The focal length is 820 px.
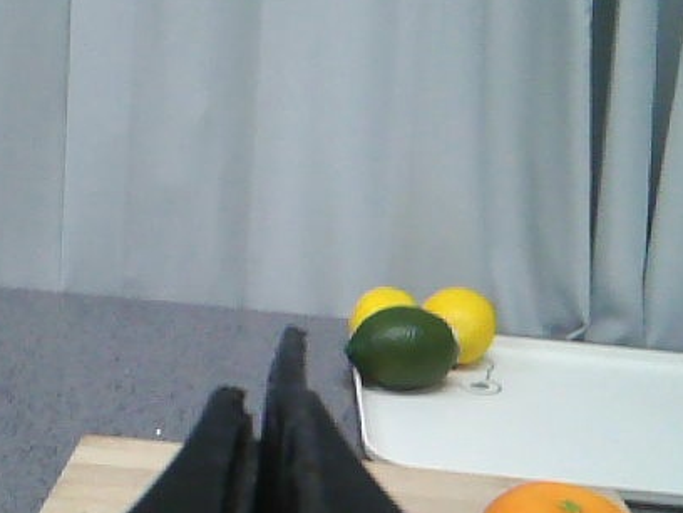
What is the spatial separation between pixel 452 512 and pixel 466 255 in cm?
38.5

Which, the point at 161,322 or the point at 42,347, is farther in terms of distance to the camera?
the point at 161,322

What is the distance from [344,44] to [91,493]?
1.572ft

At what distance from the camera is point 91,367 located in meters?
0.639

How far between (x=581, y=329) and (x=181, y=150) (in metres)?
0.432

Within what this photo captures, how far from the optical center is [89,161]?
77.4 cm

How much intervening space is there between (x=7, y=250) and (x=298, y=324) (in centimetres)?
29.8

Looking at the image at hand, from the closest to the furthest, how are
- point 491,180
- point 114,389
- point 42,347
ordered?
1. point 114,389
2. point 42,347
3. point 491,180

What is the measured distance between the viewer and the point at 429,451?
0.568 metres

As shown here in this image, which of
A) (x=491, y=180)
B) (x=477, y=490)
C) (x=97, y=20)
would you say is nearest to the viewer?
(x=477, y=490)

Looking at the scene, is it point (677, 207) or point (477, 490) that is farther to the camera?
point (677, 207)

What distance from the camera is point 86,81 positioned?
756 mm

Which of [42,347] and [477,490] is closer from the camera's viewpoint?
[477,490]

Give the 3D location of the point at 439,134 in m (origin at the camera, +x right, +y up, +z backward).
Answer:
(0.092, 0.114, -0.786)

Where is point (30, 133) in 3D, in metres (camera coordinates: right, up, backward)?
(-0.296, 0.118, -0.765)

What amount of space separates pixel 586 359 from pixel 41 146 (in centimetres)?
54.8

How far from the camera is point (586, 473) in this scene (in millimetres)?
570

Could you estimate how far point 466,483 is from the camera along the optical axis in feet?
1.651

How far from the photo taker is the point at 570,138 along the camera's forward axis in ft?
2.562

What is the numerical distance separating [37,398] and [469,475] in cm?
30.7

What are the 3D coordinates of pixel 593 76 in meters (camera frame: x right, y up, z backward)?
(0.229, 0.164, -0.778)

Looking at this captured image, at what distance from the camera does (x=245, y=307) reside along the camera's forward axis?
0.825m

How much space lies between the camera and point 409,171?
0.795 m
